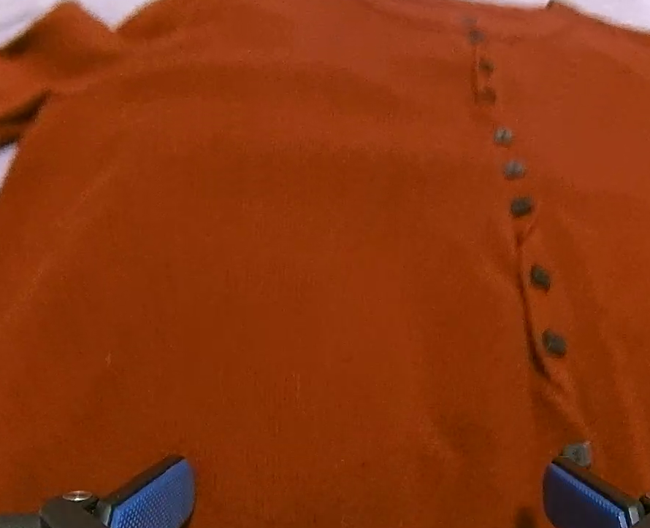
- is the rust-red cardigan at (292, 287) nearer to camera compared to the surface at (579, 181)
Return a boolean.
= true
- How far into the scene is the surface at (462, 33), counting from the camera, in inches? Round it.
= 14
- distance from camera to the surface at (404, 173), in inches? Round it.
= 10
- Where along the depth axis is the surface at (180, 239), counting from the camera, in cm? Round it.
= 23
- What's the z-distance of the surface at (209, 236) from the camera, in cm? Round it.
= 23
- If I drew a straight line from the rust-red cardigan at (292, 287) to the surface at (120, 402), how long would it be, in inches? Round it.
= 3
